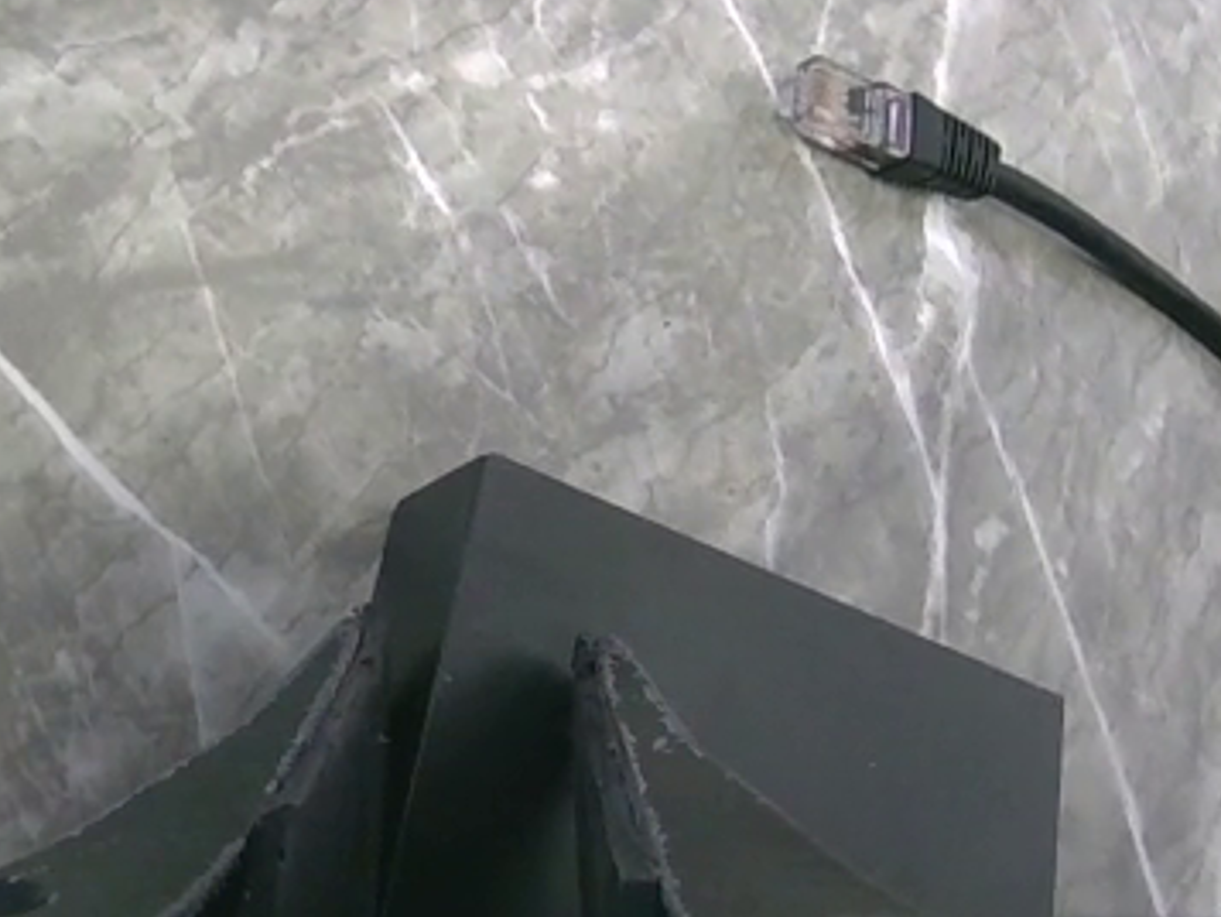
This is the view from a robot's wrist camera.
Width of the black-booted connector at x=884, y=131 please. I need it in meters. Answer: 0.016 metres
